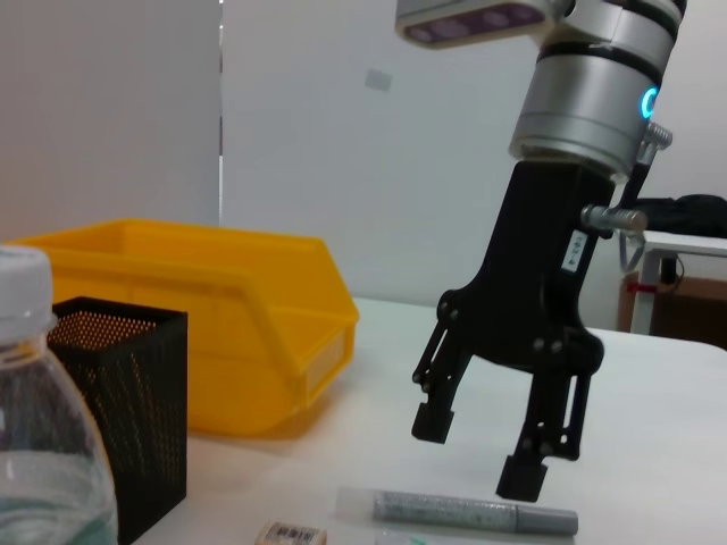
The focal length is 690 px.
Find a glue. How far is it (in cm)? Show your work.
Pixel: (454, 512)
Endpoints: (337, 502), (577, 524)
Size in the image = √((577 - 337)² + (524 - 502)²) = 241 px
Physical size ≈ 12.9 cm
Depth = focal length × physical size / size in the image = 690 × 12.9 / 241 = 36.9 cm
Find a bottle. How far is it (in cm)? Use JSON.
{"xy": [46, 432], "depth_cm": 17.7}
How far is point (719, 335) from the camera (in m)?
2.134
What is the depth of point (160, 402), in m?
0.353
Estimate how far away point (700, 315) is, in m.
2.135
